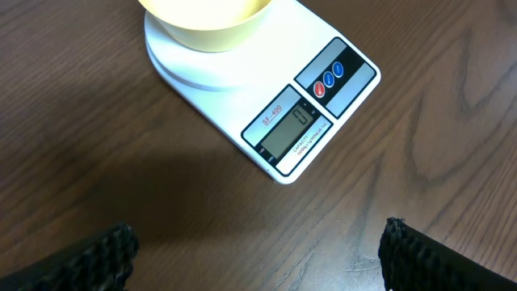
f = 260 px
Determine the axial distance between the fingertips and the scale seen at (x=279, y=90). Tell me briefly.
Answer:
16.6 cm along the approach axis.
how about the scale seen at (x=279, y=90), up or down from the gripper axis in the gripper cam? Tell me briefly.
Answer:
Up, in the camera frame.
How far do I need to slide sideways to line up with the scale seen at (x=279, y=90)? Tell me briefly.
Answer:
Just about 1.7 cm right.
